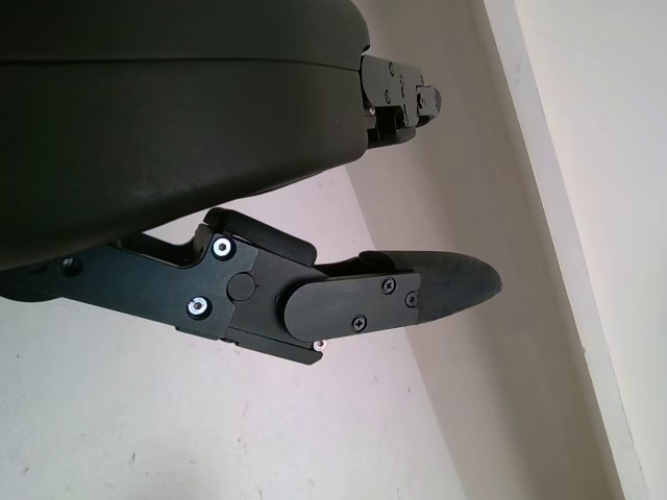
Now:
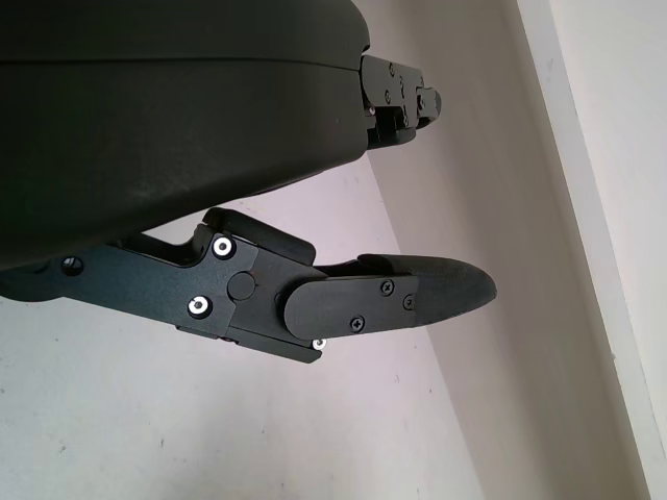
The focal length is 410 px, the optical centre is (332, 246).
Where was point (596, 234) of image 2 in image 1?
[565, 233]
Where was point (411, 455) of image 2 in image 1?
[391, 456]
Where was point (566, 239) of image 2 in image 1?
[537, 237]
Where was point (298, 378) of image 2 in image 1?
[275, 384]
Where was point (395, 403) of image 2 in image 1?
[374, 404]
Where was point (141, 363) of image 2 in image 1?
[110, 375]
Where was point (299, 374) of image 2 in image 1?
[276, 379]
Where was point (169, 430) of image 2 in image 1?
[141, 443]
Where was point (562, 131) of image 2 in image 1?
[531, 132]
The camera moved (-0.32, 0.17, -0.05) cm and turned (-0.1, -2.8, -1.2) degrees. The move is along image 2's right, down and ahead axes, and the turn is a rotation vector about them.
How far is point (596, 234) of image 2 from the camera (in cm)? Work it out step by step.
In image 1: (565, 233)
Lens distortion: small
With the camera's turn undone = (565, 233) rotated by (0.1, 2.8, 1.2) degrees = (593, 237)
Shift in x = 593 - 596 = -3 px, too small to triangulate
Estimated depth ≈ 28.2 cm
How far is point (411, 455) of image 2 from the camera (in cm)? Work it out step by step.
In image 1: (391, 456)
Lens distortion: small
With the camera's turn undone = (391, 456) rotated by (0.1, 2.8, 1.2) degrees = (407, 458)
Shift in x = 407 - 411 = -4 px, too small to triangulate
Estimated depth ≈ 29.1 cm
